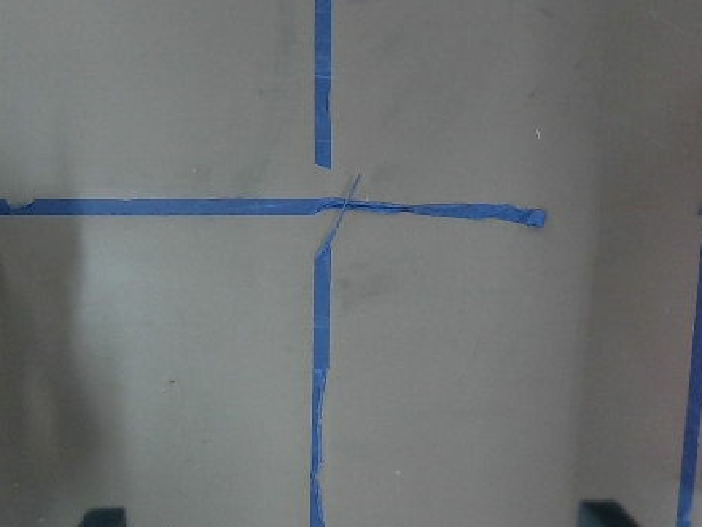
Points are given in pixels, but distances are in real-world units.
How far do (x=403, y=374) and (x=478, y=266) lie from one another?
81 millimetres

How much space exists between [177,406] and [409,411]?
5.67 inches

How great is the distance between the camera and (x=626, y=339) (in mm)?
470

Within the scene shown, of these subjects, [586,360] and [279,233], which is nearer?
[279,233]

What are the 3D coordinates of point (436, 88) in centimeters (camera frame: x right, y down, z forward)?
(5.0, -10.2, 43.5)

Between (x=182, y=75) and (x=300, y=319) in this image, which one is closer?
(x=182, y=75)

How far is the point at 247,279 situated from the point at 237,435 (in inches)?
3.90

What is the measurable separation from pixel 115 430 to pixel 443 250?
0.755ft

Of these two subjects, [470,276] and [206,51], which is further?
[470,276]

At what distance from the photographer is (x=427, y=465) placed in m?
0.47

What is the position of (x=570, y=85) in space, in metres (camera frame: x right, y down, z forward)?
(0.127, -0.104, 0.441)

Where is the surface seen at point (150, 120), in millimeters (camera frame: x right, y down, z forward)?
(-117, -84, 422)

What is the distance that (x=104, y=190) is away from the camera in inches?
16.79

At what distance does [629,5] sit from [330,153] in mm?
191

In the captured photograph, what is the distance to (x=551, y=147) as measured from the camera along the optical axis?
446 millimetres

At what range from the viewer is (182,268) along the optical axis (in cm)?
43.8

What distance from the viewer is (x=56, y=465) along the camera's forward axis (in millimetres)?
450

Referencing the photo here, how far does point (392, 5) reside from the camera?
1.393 feet

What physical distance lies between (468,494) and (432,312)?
0.12 meters

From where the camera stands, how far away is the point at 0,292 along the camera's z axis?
0.43m

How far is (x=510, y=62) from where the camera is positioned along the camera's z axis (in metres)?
0.44
